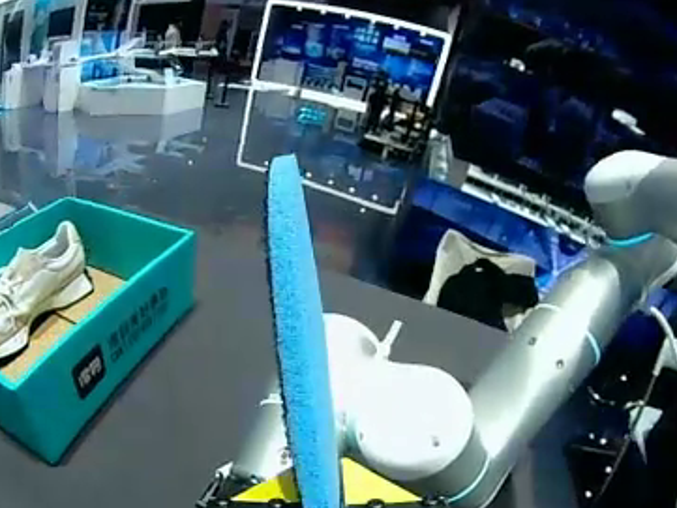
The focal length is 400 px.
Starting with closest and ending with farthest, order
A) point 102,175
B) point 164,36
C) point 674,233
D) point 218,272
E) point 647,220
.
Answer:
1. point 674,233
2. point 647,220
3. point 218,272
4. point 102,175
5. point 164,36

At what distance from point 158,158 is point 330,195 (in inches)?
73.27

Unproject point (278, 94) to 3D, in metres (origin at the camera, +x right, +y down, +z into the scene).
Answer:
(-0.945, -2.569, 5.950)

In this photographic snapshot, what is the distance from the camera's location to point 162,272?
516 millimetres

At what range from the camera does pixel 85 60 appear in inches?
157.84

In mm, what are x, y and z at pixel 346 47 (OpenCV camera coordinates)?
(103, -3263, 5647)

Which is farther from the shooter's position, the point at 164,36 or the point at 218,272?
the point at 164,36

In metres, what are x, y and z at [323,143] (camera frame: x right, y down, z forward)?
(-0.201, -1.488, 5.182)

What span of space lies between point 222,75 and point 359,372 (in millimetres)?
6538

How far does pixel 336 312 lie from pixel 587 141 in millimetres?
1889

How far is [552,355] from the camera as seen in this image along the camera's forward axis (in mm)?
335

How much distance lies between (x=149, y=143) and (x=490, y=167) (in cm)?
361.4

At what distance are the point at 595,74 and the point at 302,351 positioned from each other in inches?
94.72

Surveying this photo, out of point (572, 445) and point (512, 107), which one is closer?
point (572, 445)

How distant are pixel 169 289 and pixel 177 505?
307 millimetres

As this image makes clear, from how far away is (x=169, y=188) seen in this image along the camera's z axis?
326.9 cm

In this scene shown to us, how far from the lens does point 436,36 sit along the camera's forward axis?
530.0 centimetres

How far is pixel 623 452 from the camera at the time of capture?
3.676ft

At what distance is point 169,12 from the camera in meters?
5.16

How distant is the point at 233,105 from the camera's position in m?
5.73

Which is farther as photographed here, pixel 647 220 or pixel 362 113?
pixel 362 113

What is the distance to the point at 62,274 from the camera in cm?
51.8

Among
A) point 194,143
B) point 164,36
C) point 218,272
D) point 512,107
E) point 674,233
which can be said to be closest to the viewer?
point 674,233
